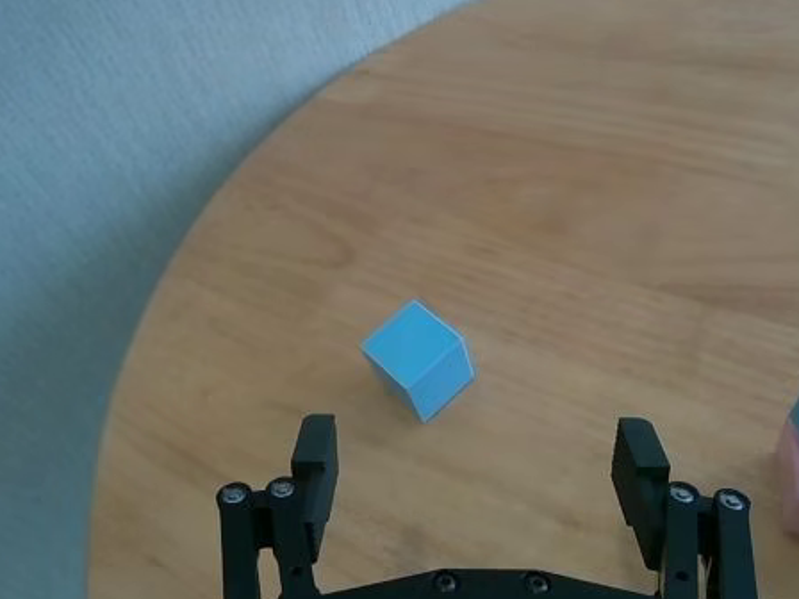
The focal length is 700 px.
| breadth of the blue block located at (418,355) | 4cm. |
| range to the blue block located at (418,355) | 27cm. |
